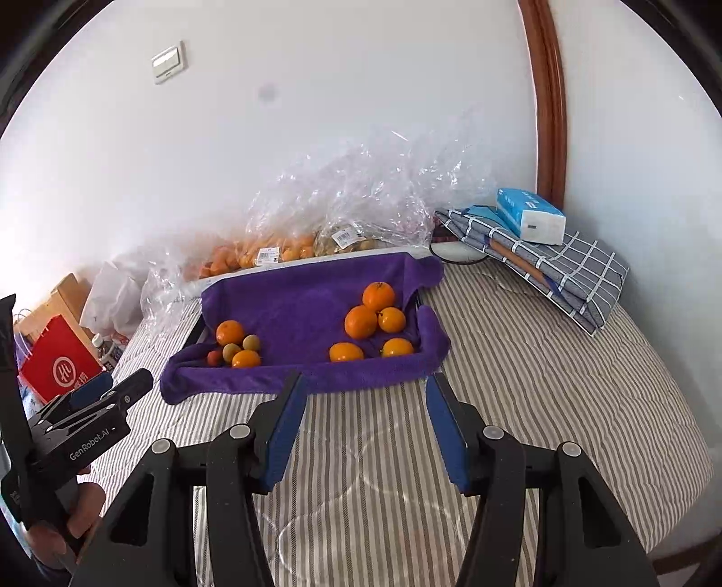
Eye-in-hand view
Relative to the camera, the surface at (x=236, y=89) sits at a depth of 15.0 in.
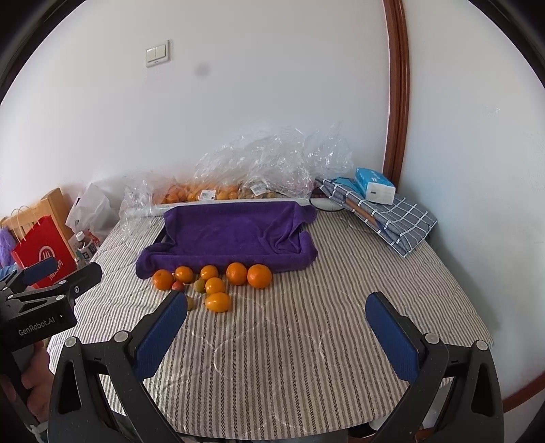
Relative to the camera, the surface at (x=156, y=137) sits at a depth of 22.5 in.
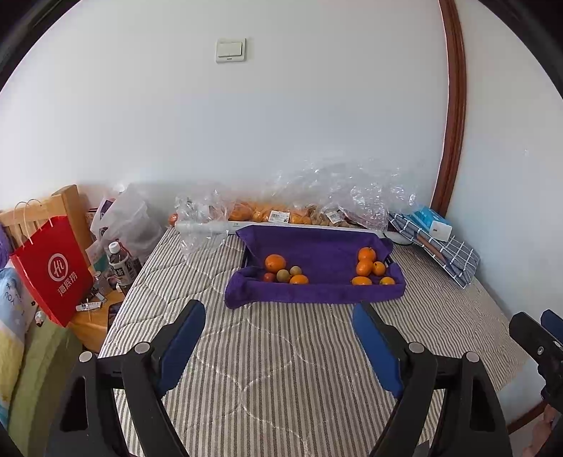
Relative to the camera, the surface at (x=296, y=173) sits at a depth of 25.4 in.
